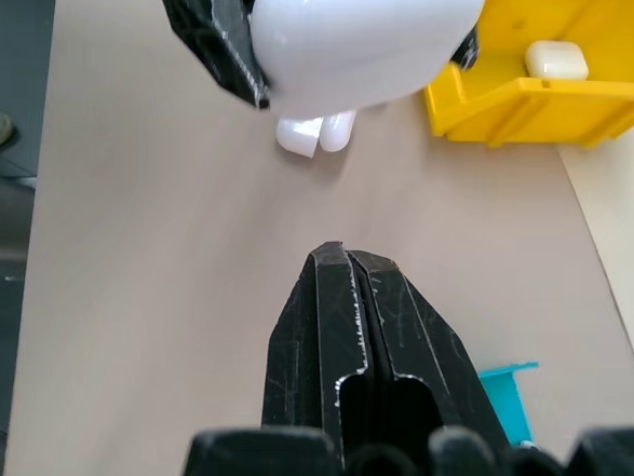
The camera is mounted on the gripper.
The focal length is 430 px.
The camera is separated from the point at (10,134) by 1012 mm.
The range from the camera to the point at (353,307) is 67 mm.
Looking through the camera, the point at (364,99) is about 107 mm away.
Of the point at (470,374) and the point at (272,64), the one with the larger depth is the point at (272,64).
